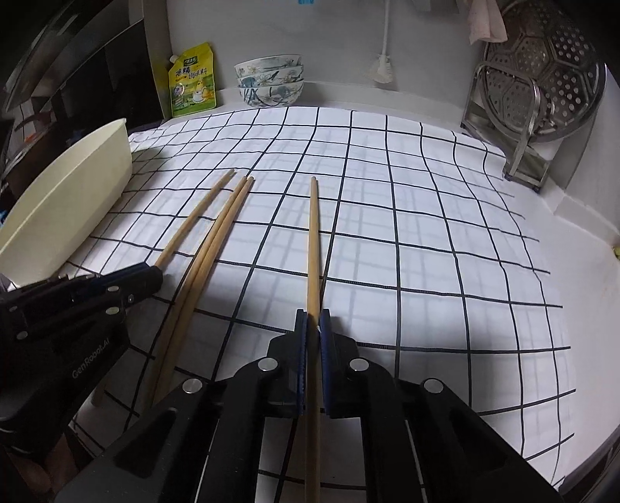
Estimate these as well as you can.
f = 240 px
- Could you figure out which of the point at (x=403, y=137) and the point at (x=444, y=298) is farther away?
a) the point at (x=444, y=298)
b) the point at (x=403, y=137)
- b
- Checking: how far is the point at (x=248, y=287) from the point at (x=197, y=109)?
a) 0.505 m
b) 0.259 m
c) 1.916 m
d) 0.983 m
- a
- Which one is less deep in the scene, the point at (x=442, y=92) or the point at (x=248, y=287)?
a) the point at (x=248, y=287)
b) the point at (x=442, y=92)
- a
